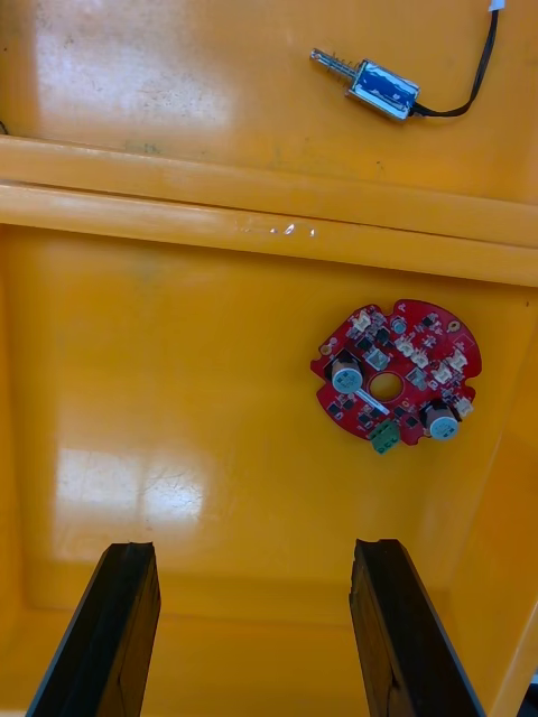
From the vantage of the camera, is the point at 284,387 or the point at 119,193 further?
the point at 284,387

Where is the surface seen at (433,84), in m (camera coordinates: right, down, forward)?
(0.085, -0.128, 0.212)

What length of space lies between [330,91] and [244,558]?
0.289 m

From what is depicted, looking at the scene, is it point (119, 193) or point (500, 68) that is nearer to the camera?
point (119, 193)

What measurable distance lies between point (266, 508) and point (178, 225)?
0.198 m

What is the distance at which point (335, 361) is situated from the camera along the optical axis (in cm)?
24.3

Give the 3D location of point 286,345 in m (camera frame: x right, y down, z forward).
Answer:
(0.016, -0.001, 0.253)

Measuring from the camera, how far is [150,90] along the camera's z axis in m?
0.211

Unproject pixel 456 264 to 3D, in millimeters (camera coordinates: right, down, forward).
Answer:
(79, -33, 175)

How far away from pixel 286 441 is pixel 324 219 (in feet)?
0.494

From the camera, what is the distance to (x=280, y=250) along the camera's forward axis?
0.567 feet

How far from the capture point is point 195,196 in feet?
0.545

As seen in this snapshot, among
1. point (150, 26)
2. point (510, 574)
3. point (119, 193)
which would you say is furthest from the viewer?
point (510, 574)

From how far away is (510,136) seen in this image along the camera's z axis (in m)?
0.220

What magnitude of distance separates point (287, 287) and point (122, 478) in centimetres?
16.1

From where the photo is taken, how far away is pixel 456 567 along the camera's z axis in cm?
30.8

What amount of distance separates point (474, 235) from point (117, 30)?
0.185m

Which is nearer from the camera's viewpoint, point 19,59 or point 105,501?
point 19,59

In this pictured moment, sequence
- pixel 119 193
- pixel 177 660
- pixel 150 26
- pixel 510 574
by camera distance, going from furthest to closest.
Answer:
pixel 177 660
pixel 510 574
pixel 150 26
pixel 119 193

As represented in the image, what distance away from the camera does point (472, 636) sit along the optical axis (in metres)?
0.286

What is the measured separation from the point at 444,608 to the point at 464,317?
0.218 metres

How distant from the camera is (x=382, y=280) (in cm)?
24.1

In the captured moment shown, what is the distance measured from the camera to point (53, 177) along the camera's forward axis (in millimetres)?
163
